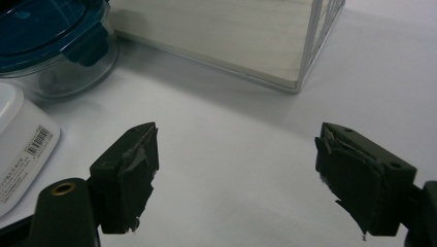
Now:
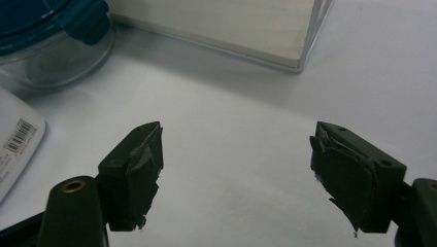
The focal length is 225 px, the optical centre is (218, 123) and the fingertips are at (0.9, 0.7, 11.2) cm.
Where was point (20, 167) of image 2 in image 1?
[37, 168]
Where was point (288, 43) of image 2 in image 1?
[286, 65]
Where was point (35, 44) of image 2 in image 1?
[47, 60]
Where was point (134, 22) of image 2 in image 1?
[138, 38]
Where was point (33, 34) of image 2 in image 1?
[46, 51]
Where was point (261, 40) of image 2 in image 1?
[260, 61]
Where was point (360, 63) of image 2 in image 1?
[357, 84]
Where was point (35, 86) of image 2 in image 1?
[46, 96]
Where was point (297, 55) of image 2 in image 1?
[294, 76]
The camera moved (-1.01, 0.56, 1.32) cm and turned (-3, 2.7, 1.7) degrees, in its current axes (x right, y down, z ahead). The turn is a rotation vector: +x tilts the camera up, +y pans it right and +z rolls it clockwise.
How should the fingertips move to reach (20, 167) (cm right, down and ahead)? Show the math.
In image 1: (37, 168)
Lens distortion: small
With the camera's turn undone = (37, 168) rotated by (3, -2.7, -1.7) degrees = (22, 163)
Disparity in y = 163 − 167 = -4 px, too small to triangulate
Depth by eye ≈ 18.8 cm
Right of the camera ≈ -16.7 cm
Down from the camera ≈ 3.7 cm
From the fingertips = (right, down, depth) − fingertips = (-16.7, 3.7, 18.8) − (0.9, 0.7, 11.2) = (-17.6, 3.0, 7.6) cm
Between the fingers? no
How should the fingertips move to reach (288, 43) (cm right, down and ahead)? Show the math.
In image 1: (286, 65)
Lens distortion: small
With the camera's turn undone = (286, 65) rotated by (3, -2.7, -1.7) degrees = (274, 51)
Disparity in x = 274 − 288 = -14 px
Pixels from centre = 274 − 218 = 56 px
Depth = (focal length × move right − pixels from centre × move ahead) ÷ disparity = (225 × (-1.01) − 56 × 1.32) ÷ (-14) = (-227.25 − 73.92) ÷ (-14) = -301.17 ÷ (-14) = 21.5 cm
Right of the camera = (x − centre x) × depth ÷ focal length = (288 − 218) × 21.5 ÷ 225 = 6.7 cm
Down from the camera = (y − centre y) × depth ÷ focal length = (43 − 123) × 21.5 ÷ 225 = -7.6 cm
From the fingertips = (right, down, depth) − fingertips = (6.7, -7.6, 21.5) − (0.9, 0.7, 11.2) = (5.8, -8.3, 10.3) cm
Between the fingers? no
